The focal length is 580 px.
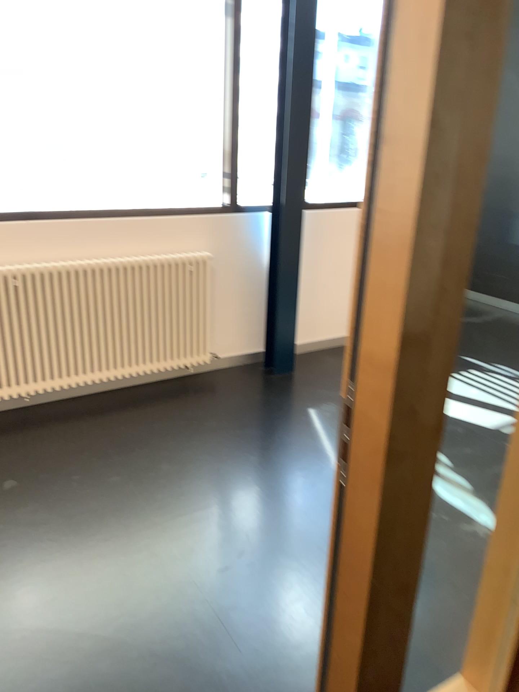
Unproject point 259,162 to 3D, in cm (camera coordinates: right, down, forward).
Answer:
(1, -111, 363)

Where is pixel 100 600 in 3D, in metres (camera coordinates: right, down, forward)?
(-0.55, 0.91, 1.99)

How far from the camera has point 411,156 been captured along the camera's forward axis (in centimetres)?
83

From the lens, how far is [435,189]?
852 mm

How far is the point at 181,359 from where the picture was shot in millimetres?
3777

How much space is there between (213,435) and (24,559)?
1177 millimetres

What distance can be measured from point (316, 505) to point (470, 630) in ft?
3.33

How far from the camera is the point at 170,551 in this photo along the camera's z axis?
2244 millimetres

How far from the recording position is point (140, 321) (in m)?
3.55

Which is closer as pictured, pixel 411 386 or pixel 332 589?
pixel 411 386

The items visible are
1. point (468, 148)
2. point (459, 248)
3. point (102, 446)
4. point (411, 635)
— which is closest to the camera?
point (468, 148)

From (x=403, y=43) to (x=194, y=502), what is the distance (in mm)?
2125

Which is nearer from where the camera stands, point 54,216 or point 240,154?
point 54,216

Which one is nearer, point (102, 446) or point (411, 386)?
point (411, 386)

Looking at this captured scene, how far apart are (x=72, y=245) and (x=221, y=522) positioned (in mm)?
1800

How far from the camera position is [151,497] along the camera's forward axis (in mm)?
2568

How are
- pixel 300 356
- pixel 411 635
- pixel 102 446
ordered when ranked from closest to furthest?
pixel 411 635
pixel 102 446
pixel 300 356

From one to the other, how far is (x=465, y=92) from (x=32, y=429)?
2.88 m

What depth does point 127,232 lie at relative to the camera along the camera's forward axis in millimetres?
3434

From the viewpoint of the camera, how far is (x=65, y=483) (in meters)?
2.64

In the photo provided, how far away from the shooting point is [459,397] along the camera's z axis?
155 cm

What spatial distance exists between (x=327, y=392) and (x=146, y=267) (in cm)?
138

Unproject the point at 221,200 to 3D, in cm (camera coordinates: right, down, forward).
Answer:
(-23, -87, 363)
